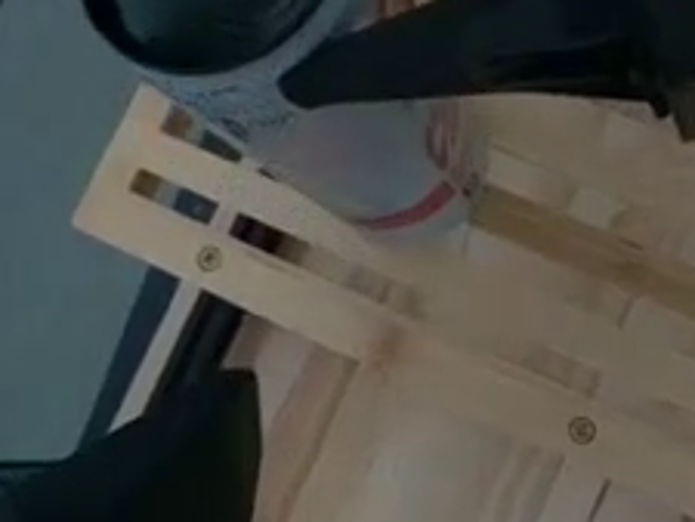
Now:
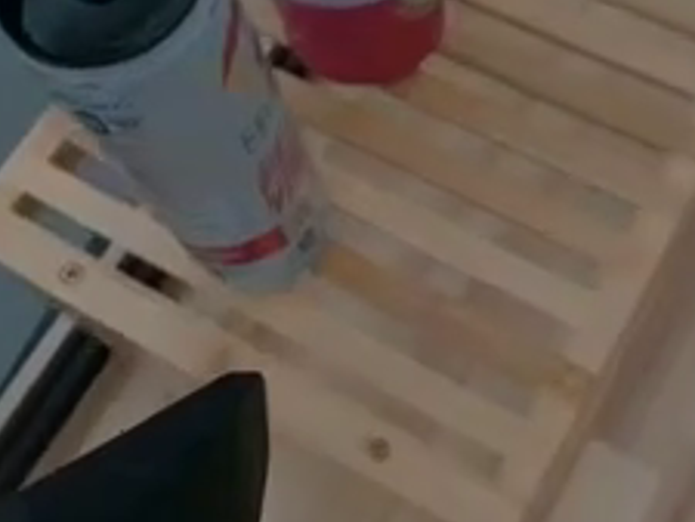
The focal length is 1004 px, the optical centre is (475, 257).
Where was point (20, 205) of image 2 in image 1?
[138, 183]
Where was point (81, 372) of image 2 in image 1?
[222, 326]
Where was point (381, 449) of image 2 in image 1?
[584, 429]
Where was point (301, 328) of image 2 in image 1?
[473, 296]
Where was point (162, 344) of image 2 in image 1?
[317, 328]
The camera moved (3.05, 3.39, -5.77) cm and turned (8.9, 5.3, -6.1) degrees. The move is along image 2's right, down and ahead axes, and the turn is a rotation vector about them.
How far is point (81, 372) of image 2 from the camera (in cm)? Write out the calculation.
In image 1: (222, 326)
Lens distortion: small
With the camera's turn undone = (222, 326) rotated by (-8.9, -5.3, 6.1) degrees = (99, 456)
Disparity in y = 456 - 372 = 84 px
Pixels from centre = 456 - 257 = 199 px
Depth = (focal length × move down - pixels from centre × move ahead) / disparity = (1004 × 3.39 - 199 × (-5.77)) / 84 = (3403.56 - (-1148.23)) / 84 = 4551.79 / 84 = 54.2 cm
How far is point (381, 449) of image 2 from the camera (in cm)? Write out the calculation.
In image 1: (584, 429)
Lens distortion: small
With the camera's turn undone = (584, 429) rotated by (-8.9, -5.3, 6.1) degrees = (465, 600)
Disparity in y = 600 - 449 = 151 px
Pixels from centre = 600 - 257 = 343 px
Depth = (focal length × move down - pixels from centre × move ahead) / disparity = (1004 × 3.39 - 343 × (-5.77)) / 151 = (3403.56 - (-1979.11)) / 151 = 5382.67 / 151 = 35.6 cm
